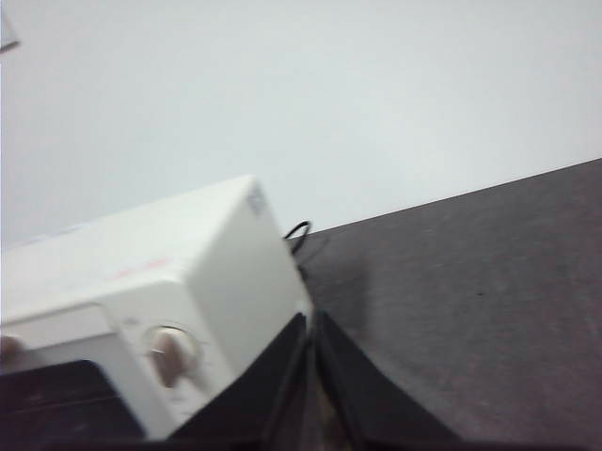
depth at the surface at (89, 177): 78.6 centimeters
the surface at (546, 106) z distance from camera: 63.2 centimeters
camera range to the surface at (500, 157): 67.3 centimeters
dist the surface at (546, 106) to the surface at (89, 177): 77.6 centimeters
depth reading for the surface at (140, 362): 29.5 centimeters
